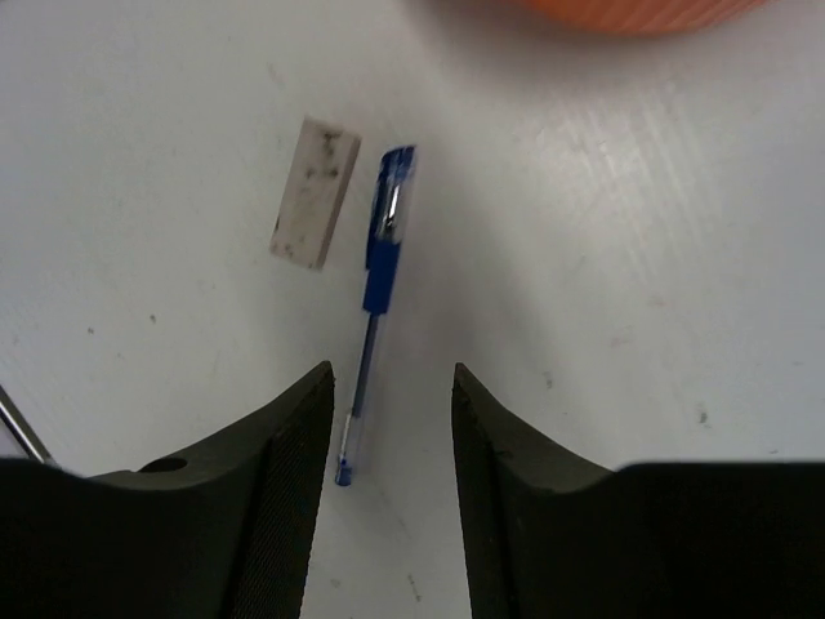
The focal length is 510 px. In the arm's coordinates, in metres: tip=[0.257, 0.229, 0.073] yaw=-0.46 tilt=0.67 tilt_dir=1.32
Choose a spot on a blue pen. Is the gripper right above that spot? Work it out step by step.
Blue pen: at (396, 173)
Where the gripper would land: (421, 323)
Offset right in the picture ≈ -0.010 m
Offset up in the picture ≈ 0.060 m
Picture right, in the arm's axes = (cos(yaw), sin(yaw)) = (cos(-0.46), sin(-0.46)) = (0.896, -0.444)
Picture up, in the arm's axes = (-sin(yaw), cos(yaw)) = (0.444, 0.896)
Move = offset right · picture right + offset up · picture up = -0.010 · (0.896, -0.444) + 0.060 · (0.444, 0.896) = (0.018, 0.058) m
Target = tip + move = (0.257, 0.229) + (0.018, 0.058) = (0.275, 0.287) m
Distance to move = √(0.018² + 0.058²) = 0.061 m
Lined up (within 0.02 m)? 0.061 ≥ 0.02, so no
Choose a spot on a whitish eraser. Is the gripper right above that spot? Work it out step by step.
Whitish eraser: at (328, 148)
Where the gripper would land: (421, 323)
Offset right in the picture ≈ -0.034 m
Offset up in the picture ≈ 0.068 m
Picture right, in the arm's axes = (cos(yaw), sin(yaw)) = (cos(-0.46), sin(-0.46)) = (0.896, -0.444)
Picture up, in the arm's axes = (-sin(yaw), cos(yaw)) = (0.444, 0.896)
Move = offset right · picture right + offset up · picture up = -0.034 · (0.896, -0.444) + 0.068 · (0.444, 0.896) = (0.000, 0.076) m
Target = tip + move = (0.257, 0.229) + (0.000, 0.076) = (0.257, 0.305) m
Distance to move = √(0.000² + 0.076²) = 0.076 m
Lined up (within 0.02 m)? 0.076 ≥ 0.02, so no
